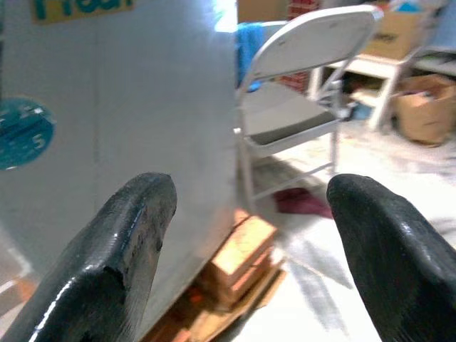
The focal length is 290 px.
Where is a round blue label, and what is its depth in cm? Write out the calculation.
Location: (26, 122)
Opposite edges: (27, 98), (27, 162)
Apparent size = 162 − 98 = 64 px
Physical size ≈ 6.3 cm
Depth = focal length × physical size ÷ apparent size = 290 × 6.3 ÷ 64 = 28.5 cm
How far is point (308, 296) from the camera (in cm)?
85.2
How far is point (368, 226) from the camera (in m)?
0.075
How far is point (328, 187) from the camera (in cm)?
10.4
